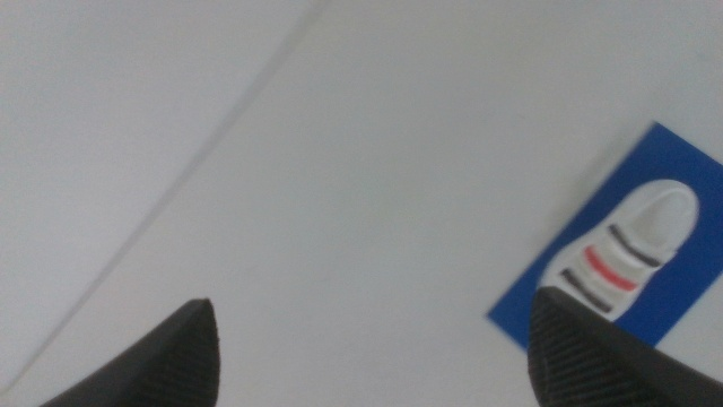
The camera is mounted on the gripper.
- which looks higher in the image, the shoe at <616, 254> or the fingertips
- The shoe at <616, 254> is higher in the image.
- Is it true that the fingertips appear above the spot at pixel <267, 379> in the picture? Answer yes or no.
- Yes.
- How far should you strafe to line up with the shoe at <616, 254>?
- Something like 17.3 cm to the right.
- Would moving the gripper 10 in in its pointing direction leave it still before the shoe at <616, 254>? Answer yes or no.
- no
